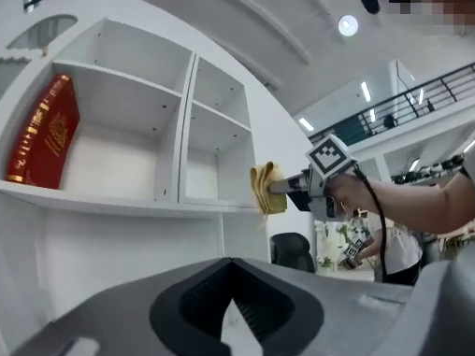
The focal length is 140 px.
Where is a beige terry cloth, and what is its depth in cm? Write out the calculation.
Position in the image: (264, 176)
Edge pixels: (265, 165), (271, 213)
Apparent span = √((271 − 265)² + (213 − 165)²) = 48 px
Physical span ≈ 12.2 cm
Distance from the camera = focal length × physical span / apparent span = 140 × 12.2 / 48 = 35.6 cm
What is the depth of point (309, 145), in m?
1.74
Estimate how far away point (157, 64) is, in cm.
45.5
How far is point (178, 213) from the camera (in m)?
0.36
